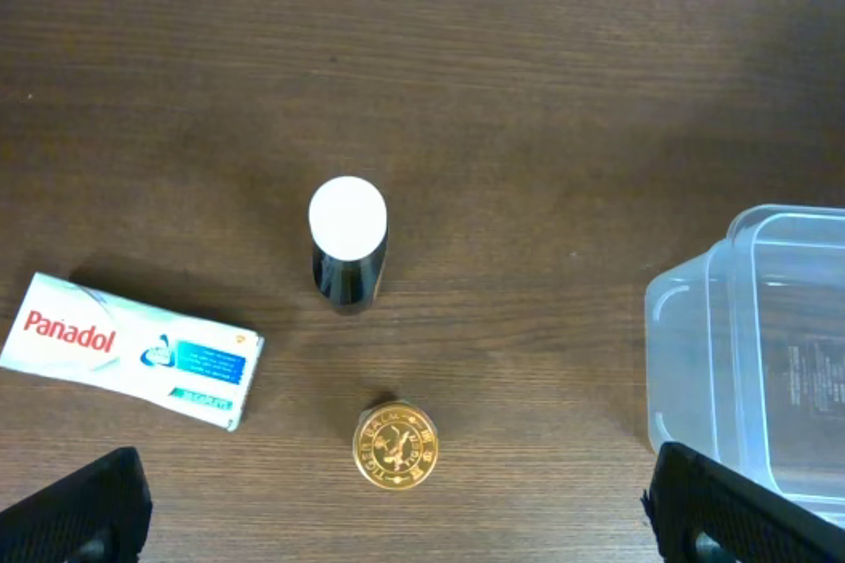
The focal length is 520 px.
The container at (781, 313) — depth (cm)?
roughly 32.4 centimeters
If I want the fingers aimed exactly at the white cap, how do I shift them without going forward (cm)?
2.1 centimeters to the left, 1.4 centimeters up
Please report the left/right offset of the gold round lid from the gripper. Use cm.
0.3 centimeters to the left
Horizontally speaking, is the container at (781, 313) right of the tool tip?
yes
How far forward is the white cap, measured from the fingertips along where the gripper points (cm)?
roughly 12.5 centimeters
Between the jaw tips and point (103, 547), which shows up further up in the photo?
the jaw tips
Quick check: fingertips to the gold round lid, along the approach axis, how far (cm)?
roughly 11.8 centimeters
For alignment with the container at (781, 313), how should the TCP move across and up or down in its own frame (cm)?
23.7 centimeters to the right, 8.4 centimeters down
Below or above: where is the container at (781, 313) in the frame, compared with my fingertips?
above
